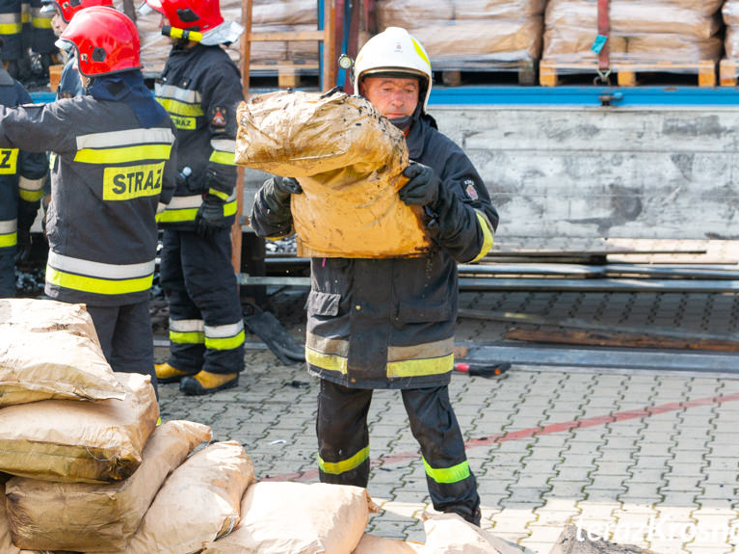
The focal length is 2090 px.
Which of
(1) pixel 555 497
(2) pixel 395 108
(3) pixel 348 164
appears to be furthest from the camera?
(1) pixel 555 497

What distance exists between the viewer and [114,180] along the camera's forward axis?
353 inches

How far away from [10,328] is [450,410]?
76.3 inches

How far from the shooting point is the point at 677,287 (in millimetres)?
15129

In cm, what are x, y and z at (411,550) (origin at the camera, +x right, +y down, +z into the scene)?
(13, 81, 617)

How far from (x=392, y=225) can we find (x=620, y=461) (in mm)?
3455

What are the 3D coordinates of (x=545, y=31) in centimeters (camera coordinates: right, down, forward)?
(109, -151, 1289)

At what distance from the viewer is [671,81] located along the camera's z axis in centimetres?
1279

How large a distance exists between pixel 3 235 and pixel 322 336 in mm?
3907

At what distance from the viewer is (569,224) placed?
41.3 feet

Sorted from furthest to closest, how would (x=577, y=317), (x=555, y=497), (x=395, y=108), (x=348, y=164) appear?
(x=577, y=317), (x=555, y=497), (x=395, y=108), (x=348, y=164)

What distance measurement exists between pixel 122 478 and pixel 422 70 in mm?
2211

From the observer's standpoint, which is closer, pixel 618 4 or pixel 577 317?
pixel 618 4

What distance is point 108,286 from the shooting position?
917 cm

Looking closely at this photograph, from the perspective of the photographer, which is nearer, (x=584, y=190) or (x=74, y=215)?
(x=74, y=215)

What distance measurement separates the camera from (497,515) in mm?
8592

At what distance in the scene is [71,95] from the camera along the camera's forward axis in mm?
9912

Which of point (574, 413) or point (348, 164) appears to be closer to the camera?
point (348, 164)

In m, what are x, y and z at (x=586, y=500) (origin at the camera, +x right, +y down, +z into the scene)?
(0.92, 0.95, 8.85)

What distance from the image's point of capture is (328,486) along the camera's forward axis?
6201 millimetres

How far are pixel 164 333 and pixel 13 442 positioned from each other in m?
9.15

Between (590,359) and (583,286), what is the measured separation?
2.97 meters

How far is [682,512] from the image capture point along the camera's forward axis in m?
8.54
